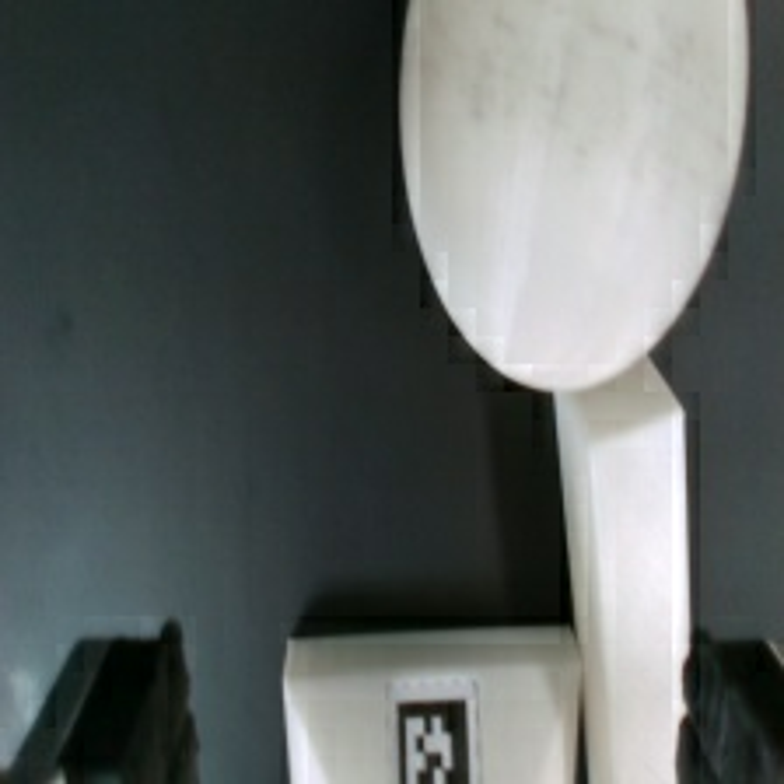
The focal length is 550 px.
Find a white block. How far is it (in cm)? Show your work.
Location: (488, 705)
Opposite edges: (288, 705), (575, 705)
Size in the image = 575 - 288 = 287 px
Actual size ~ 8.3 cm
Distance from the camera = focal length * actual size / size in the image = 550 * 8.3 / 287 = 15.9 cm
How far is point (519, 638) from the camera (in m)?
0.164
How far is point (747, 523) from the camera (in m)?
0.161
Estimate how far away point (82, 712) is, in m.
0.069
